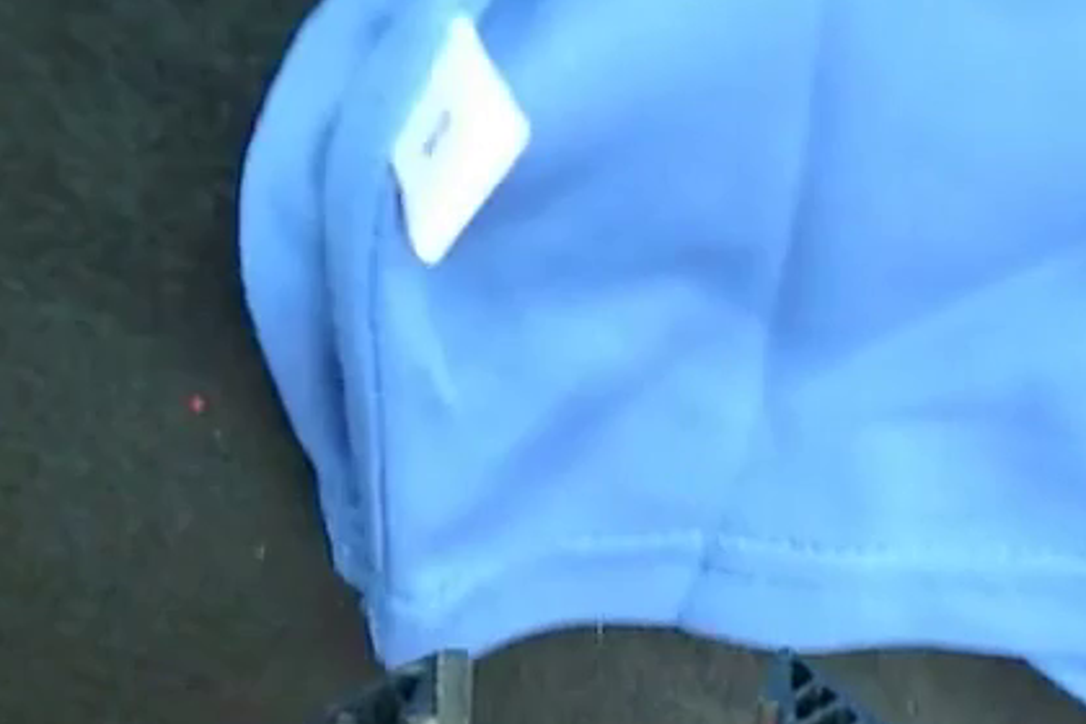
Which is more close to camera, the blue shirt at 929,283 or the small white label at 458,133?
Answer:
The small white label, by the look of it.
Width of the small white label at 458,133 please.
Answer:
It measures about 0.013 m.
What length does the small white label at 458,133 have?
Answer:
It's 0.022 m long.
distance the small white label at 458,133 and the blue shirt at 929,283
Answer:
That's roughly 0.068 m.
